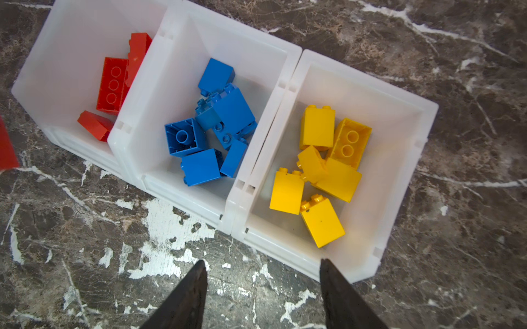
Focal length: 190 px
Side offset from my fingertips to the small blue square brick near (202, 163)? In centimetres, please. Roughly is fine. Leave out the unit. Positive means right.
-6
Is the tool tip left of the yellow brick near (317, 211)? Yes or no?
Yes.
How far ahead, along the approach direction, is the yellow brick near (317, 211) from the gripper fingers? In centimetres, please. Roughly is fine. Leave out the unit.
9
The small blue square brick near (202, 163): still ahead of the fingertips after they advance 30 cm in the direction they face? Yes or no?
No.
